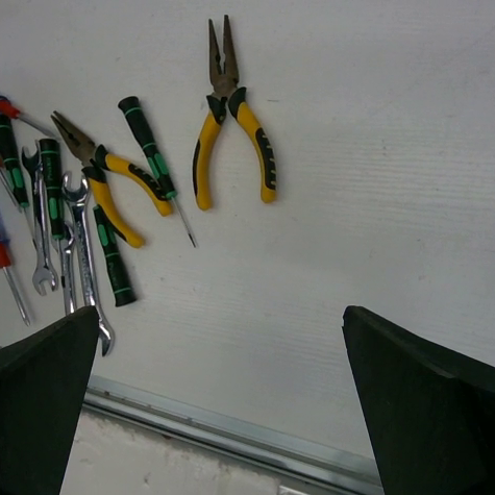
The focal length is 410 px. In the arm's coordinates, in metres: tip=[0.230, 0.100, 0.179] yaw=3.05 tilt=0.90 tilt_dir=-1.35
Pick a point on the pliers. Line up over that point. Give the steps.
Pliers: at (224, 78)
Going straight down, the gripper lands at: (308, 279)
Offset right in the image ~ -0.063 m
Offset up in the image ~ 0.166 m
Image right, in the arm's axes = (cos(yaw), sin(yaw)) = (cos(3.05), sin(3.05)) = (-0.996, 0.091)
Image up, in the arm's axes = (-sin(yaw), cos(yaw)) = (-0.091, -0.996)
Move = offset right * image right + offset up * image up = -0.063 * (-0.996, 0.091) + 0.166 * (-0.091, -0.996) = (0.048, -0.171) m
New position = tip + move = (0.230, 0.100) + (0.048, -0.171) = (0.278, -0.071) m
Length of the move = sqrt(0.048**2 + (-0.171)**2) = 0.178 m
Lined up before the move (within 0.02 m)? 0.178 >= 0.02, so no
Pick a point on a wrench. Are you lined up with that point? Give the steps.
Wrench: at (76, 198)
Going straight down, the gripper lands at: (308, 279)
Offset right in the image ~ -0.225 m
Offset up in the image ~ 0.078 m
Image right, in the arm's axes = (cos(yaw), sin(yaw)) = (cos(3.05), sin(3.05)) = (-0.996, 0.091)
Image up, in the arm's axes = (-sin(yaw), cos(yaw)) = (-0.091, -0.996)
Move = offset right * image right + offset up * image up = -0.225 * (-0.996, 0.091) + 0.078 * (-0.091, -0.996) = (0.217, -0.098) m
New position = tip + move = (0.230, 0.100) + (0.217, -0.098) = (0.447, 0.002) m
Length of the move = sqrt(0.217**2 + (-0.098)**2) = 0.238 m
Lined up (within 0.02 m)? 0.238 >= 0.02, so no
